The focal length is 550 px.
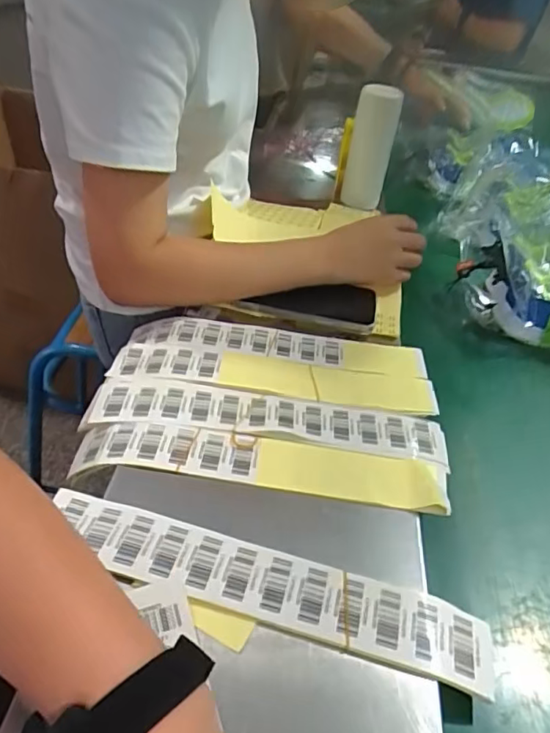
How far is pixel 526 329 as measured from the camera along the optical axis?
0.646 m

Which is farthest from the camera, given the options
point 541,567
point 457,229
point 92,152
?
point 457,229

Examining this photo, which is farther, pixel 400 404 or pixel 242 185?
pixel 242 185

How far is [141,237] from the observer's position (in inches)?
20.89

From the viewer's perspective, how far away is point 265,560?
379 mm

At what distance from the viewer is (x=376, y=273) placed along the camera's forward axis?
63.8 cm

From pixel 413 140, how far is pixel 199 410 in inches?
30.70

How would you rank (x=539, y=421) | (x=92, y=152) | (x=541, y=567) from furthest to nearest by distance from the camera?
1. (x=539, y=421)
2. (x=92, y=152)
3. (x=541, y=567)

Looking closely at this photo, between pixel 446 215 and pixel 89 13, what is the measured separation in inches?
26.60

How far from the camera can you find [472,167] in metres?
0.926

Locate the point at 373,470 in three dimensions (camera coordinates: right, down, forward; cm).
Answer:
(8.2, 8.6, 45.8)

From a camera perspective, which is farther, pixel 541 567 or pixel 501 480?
pixel 501 480

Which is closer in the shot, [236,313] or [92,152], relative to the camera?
[92,152]

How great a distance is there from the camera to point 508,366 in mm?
640

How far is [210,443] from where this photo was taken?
45.3 centimetres

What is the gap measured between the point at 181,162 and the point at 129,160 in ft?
0.589

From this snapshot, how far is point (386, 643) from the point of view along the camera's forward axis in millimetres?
345

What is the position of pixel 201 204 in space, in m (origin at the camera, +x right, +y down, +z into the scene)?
(-0.092, -0.201, 0.684)

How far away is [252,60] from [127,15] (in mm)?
177

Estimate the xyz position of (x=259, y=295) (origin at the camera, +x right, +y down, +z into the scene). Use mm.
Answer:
(-16, -78, 602)

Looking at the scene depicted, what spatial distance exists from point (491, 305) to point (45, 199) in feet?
2.739

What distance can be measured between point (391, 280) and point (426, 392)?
17.6 centimetres

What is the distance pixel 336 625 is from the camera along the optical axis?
35.1cm
